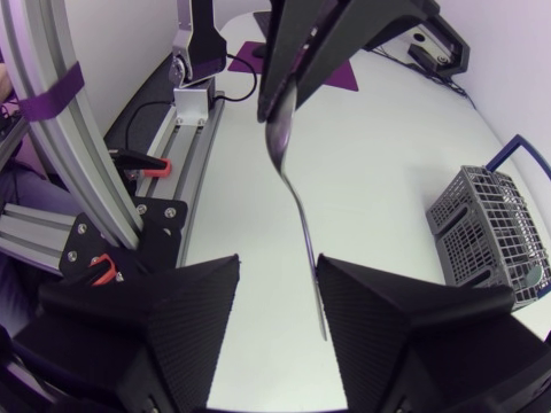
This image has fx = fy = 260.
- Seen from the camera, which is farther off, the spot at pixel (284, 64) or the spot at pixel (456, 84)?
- The spot at pixel (456, 84).
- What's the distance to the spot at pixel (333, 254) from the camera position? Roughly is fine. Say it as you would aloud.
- Thirty-four centimetres.
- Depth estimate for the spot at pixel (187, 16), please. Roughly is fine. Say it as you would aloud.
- Twenty-eight centimetres.
